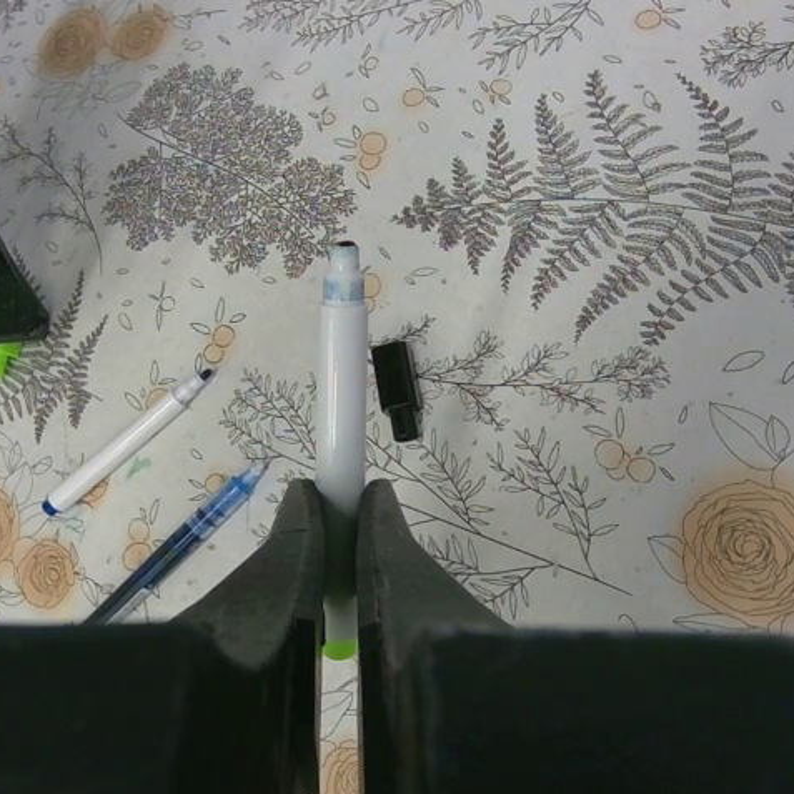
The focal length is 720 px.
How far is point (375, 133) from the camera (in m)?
0.28
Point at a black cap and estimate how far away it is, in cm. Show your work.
Position in the image: (395, 375)
Edge pixels: (390, 344), (407, 440)
Size in the image = √((407 − 390)² + (440 − 344)²) = 97 px
Real size ≈ 3.4 cm
Depth = focal length × real size ÷ size in the image = 720 × 3.4 ÷ 97 = 25.2 cm
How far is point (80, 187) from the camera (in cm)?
32.8
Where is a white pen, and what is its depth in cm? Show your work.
Position in the image: (165, 411)
Edge pixels: (45, 513), (212, 370)
Size in the image = √((212 − 45)² + (513 − 370)²) = 220 px
Real size ≈ 8.8 cm
Depth = focal length × real size ÷ size in the image = 720 × 8.8 ÷ 220 = 28.8 cm
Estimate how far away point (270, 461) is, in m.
0.27
